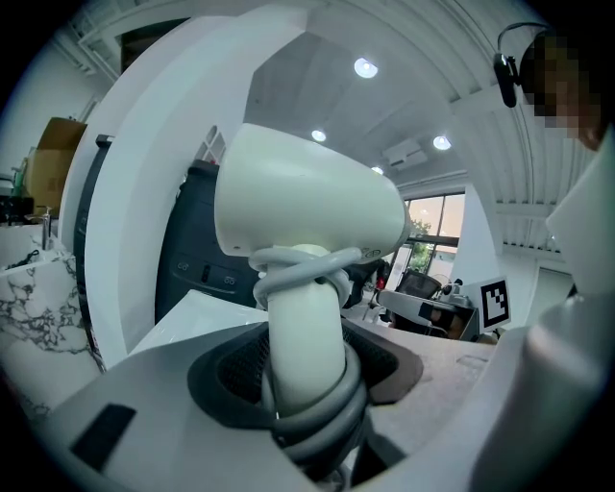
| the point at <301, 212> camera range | 0.071 m |
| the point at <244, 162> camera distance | 0.060 m |
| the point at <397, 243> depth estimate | 0.092 m |
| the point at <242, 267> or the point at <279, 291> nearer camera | the point at <279, 291> |
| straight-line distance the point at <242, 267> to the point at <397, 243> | 0.695 m |
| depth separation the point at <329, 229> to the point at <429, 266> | 4.031 m |
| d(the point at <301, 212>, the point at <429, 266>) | 5.881 m |
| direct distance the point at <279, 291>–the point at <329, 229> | 0.043 m |
